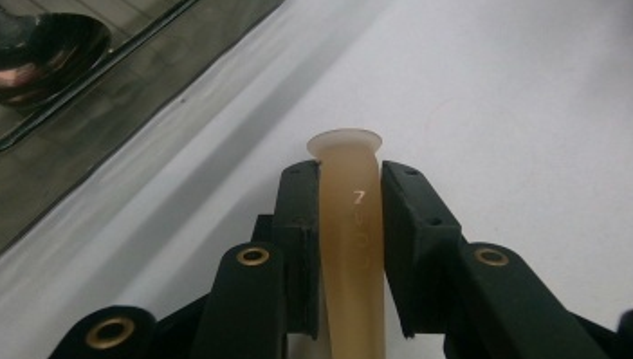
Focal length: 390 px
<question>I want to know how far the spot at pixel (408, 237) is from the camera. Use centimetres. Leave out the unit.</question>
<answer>7.5</answer>
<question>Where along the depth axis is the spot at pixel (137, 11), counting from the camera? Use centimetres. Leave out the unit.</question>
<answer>12.8</answer>
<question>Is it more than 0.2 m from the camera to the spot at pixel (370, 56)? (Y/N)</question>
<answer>N.</answer>
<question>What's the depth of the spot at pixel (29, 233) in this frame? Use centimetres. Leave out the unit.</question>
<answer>10.4</answer>
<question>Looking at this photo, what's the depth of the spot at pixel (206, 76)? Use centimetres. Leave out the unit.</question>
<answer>13.0</answer>
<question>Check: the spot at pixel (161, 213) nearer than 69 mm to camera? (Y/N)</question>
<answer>N.</answer>
